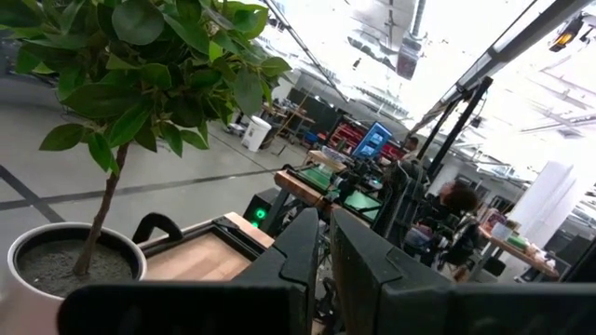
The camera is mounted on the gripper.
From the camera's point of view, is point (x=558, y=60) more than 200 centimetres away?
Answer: Yes.
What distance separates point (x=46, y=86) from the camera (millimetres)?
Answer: 3438 millimetres.
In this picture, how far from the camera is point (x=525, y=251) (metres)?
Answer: 3.588 metres.
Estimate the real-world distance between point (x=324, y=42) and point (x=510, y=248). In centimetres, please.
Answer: 403.4 centimetres.
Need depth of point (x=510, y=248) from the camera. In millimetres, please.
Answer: 3459 millimetres.
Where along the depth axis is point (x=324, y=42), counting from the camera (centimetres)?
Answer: 509.5 centimetres.
